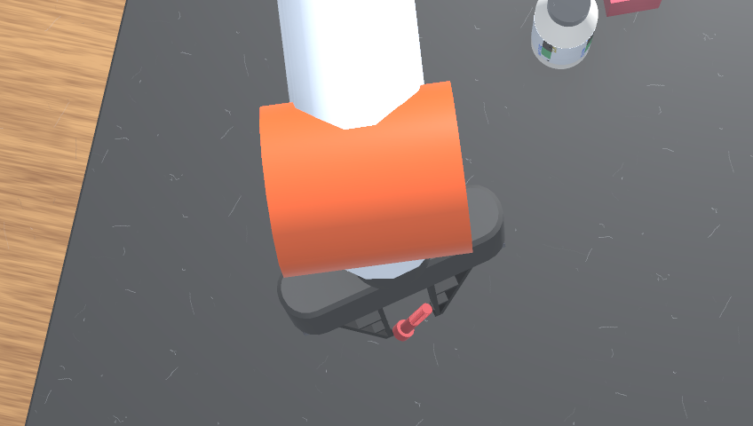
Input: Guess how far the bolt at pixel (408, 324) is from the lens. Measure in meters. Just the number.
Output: 1.14
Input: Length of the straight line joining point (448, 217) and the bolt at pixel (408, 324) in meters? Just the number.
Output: 0.33
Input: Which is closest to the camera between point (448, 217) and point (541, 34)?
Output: point (448, 217)
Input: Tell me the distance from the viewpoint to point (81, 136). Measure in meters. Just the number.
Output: 2.27
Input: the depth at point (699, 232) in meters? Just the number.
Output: 1.33
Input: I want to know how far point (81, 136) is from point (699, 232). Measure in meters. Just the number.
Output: 1.13
